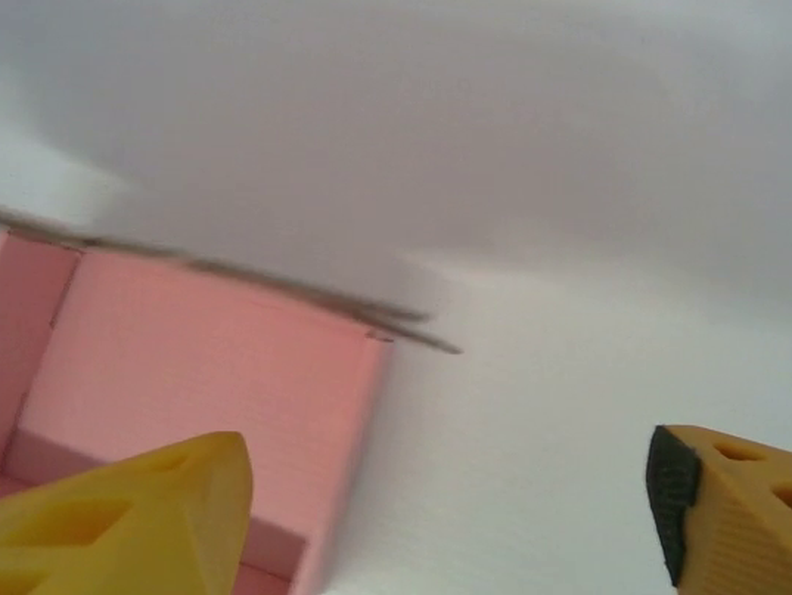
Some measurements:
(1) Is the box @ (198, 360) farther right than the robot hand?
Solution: nope
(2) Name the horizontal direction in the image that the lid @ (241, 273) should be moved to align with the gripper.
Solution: right
